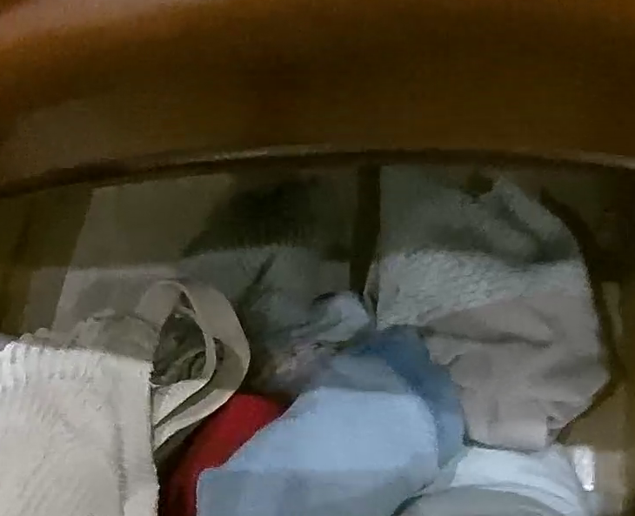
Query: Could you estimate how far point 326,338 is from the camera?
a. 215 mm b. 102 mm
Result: a.
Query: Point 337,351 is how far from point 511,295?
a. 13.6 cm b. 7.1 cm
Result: b.
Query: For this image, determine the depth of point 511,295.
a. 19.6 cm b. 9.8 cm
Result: a.
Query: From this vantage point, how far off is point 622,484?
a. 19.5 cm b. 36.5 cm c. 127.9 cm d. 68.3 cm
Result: a.
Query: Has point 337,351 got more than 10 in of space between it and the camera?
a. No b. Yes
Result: a.
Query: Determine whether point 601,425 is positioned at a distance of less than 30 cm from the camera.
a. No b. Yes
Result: b.
